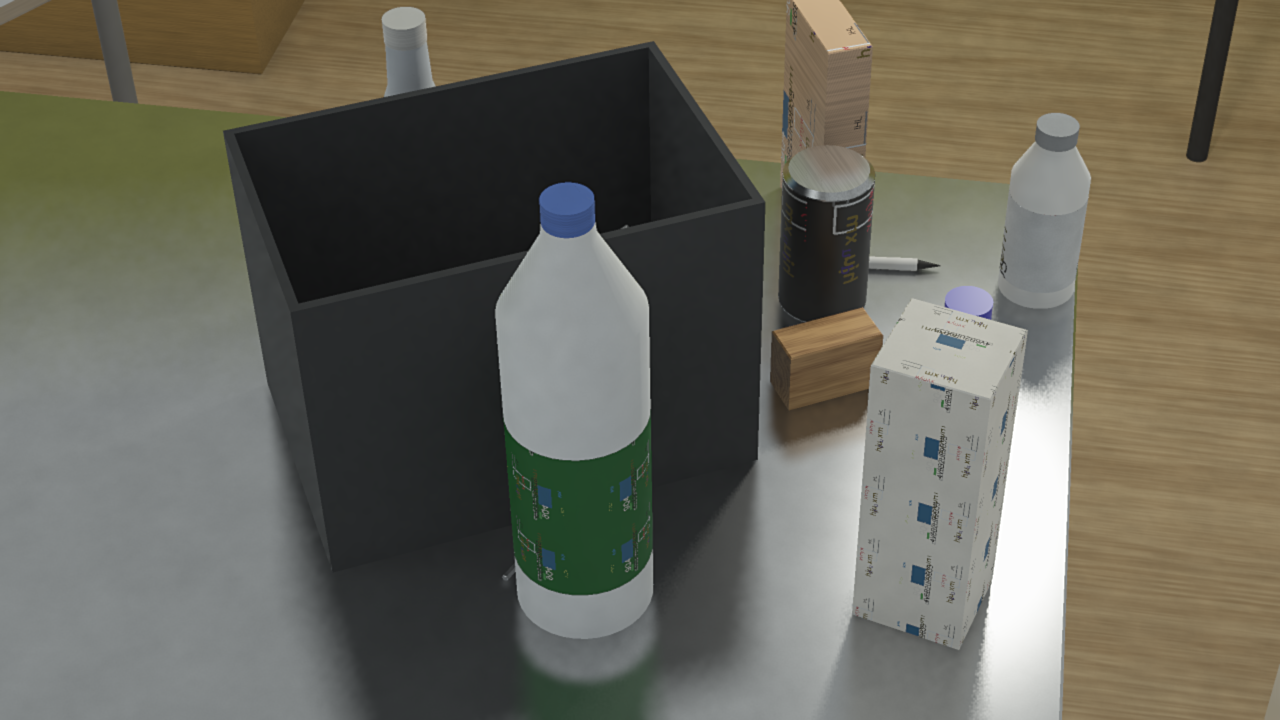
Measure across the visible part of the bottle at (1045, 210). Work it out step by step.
Real size ≈ 5.5 cm
Edges: (1007, 205), (1084, 216)
Size in the image = √((1084 − 1007)² + (216 − 205)²) = 78 px
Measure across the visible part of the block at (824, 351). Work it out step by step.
Real size ≈ 5.7 cm
Edges: (816, 320), (836, 396)
Size in the image = √((836 − 816)² + (396 − 320)²) = 79 px
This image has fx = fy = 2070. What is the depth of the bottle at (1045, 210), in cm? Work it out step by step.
Depth = focal length × real size / size in the image = 2070 × 5.5 / 78 = 146.0 cm
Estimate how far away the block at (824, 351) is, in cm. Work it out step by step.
Depth = focal length × real size / size in the image = 2070 × 5.7 / 79 = 149.4 cm
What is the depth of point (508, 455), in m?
1.242
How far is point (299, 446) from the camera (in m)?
1.365
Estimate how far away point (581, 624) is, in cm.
129.7
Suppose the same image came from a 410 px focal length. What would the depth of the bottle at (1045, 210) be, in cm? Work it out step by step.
Depth = focal length × real size / size in the image = 410 × 5.5 / 78 = 28.9 cm
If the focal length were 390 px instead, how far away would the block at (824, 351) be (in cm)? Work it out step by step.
Depth = focal length × real size / size in the image = 390 × 5.7 / 79 = 28.1 cm
